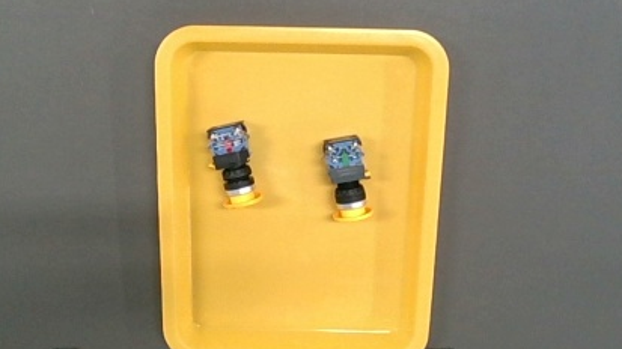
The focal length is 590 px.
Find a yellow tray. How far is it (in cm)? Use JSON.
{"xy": [271, 283], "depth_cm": 60.1}
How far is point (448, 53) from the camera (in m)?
0.546
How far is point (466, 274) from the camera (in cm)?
59.4
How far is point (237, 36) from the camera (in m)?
0.525
